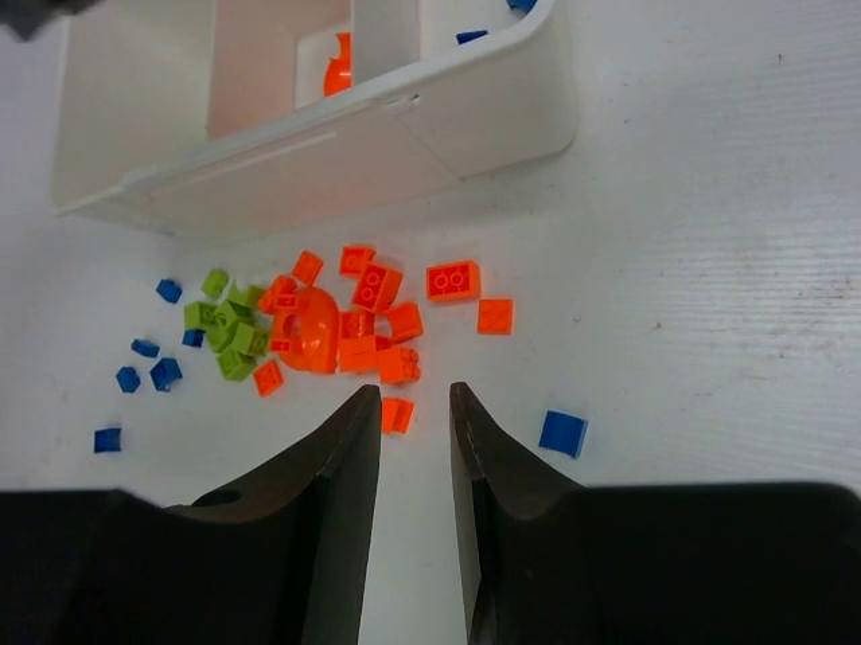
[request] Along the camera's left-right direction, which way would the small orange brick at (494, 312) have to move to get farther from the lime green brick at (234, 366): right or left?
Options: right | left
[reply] right
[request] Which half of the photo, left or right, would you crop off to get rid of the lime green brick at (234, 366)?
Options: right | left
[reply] left
